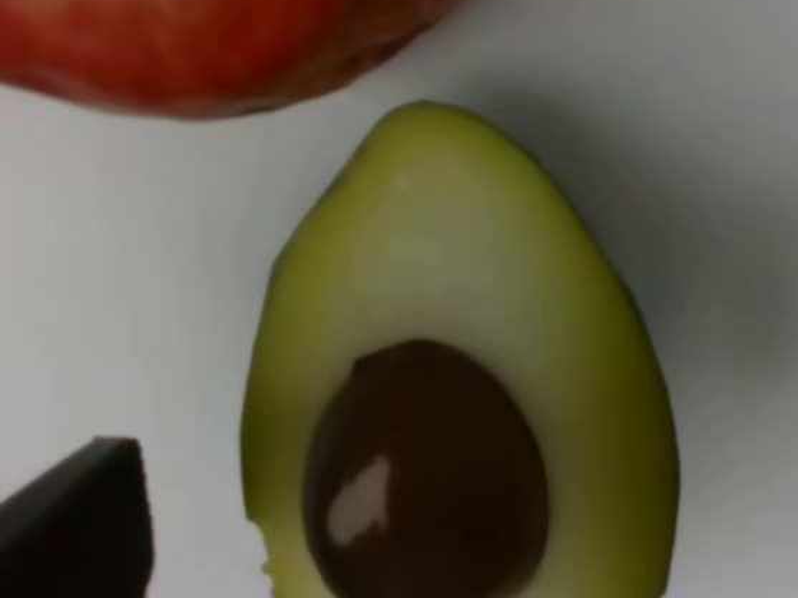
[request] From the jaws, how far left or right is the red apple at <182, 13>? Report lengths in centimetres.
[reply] 2.9 cm left
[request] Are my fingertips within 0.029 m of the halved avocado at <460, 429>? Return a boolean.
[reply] true
